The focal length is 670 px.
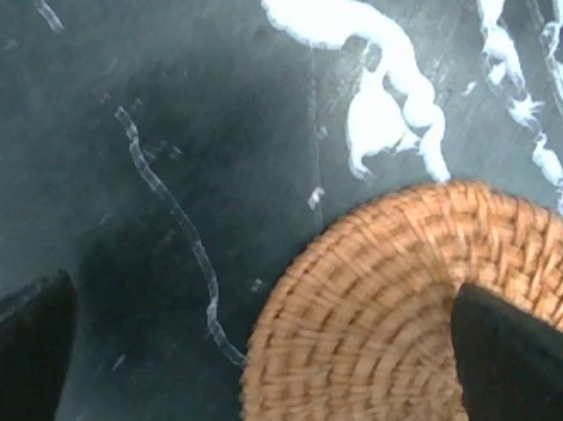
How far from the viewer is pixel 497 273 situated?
0.154 meters

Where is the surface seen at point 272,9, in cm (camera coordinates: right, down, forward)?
(-0.2, -4.5, 15.1)

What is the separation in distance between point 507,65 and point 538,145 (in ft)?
0.065

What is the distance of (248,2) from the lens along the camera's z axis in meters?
0.151

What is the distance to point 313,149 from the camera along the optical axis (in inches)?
6.10

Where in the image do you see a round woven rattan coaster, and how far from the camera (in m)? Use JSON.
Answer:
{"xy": [417, 396], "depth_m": 0.157}

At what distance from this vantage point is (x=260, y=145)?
0.507ft

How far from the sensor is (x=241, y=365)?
161 millimetres

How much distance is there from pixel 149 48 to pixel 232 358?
75mm

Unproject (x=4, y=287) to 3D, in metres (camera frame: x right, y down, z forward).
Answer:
(-0.066, 0.018, 0.157)

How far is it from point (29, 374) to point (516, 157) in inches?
4.51

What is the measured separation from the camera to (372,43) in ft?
0.500

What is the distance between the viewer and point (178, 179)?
0.509 ft

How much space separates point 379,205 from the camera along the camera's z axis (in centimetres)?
15.5
